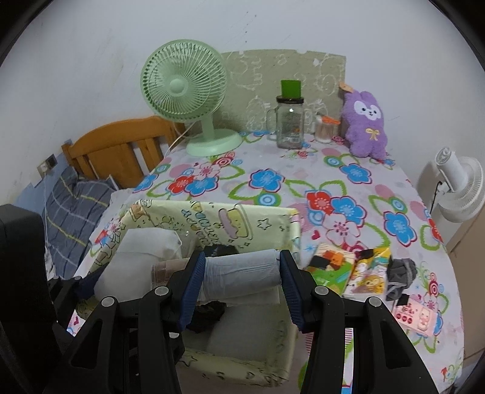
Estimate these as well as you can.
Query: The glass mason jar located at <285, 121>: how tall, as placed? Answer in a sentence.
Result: It's 13.0 centimetres tall.
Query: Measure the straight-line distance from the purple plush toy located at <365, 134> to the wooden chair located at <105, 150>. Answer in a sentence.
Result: I get 107.3 centimetres.
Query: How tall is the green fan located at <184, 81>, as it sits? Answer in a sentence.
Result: It's 28.7 centimetres tall.
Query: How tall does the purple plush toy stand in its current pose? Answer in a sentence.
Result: It's 15.4 centimetres tall.
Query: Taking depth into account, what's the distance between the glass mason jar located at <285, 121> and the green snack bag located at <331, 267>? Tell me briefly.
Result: roughly 36.7 centimetres
